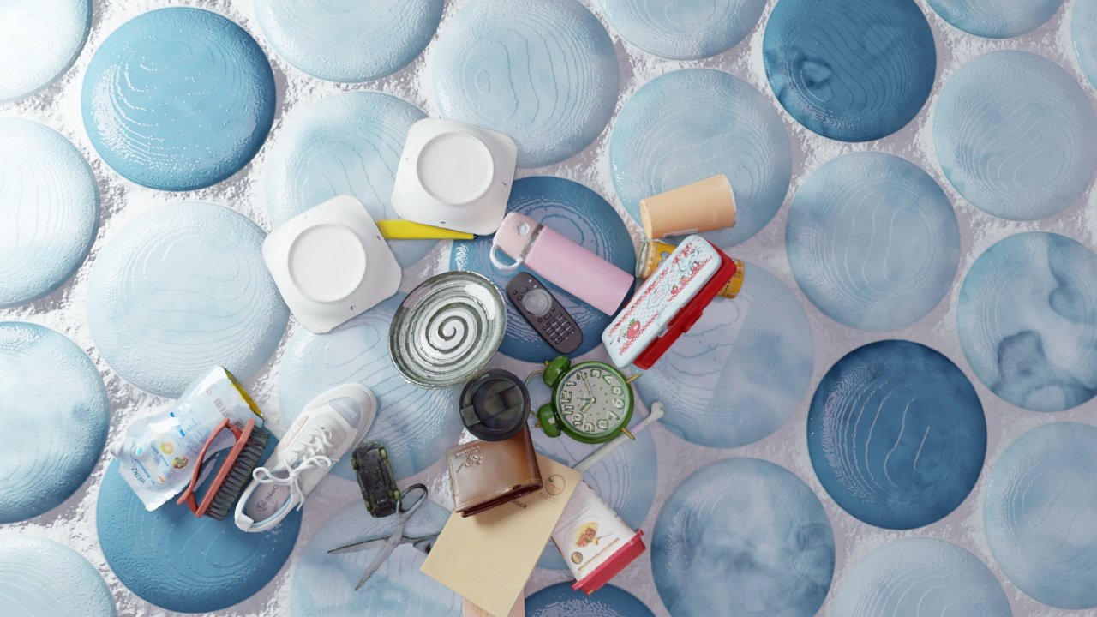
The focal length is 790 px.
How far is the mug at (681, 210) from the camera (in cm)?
112.2
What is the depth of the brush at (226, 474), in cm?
103.6
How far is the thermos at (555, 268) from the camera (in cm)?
109.9
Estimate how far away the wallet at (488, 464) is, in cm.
105.6
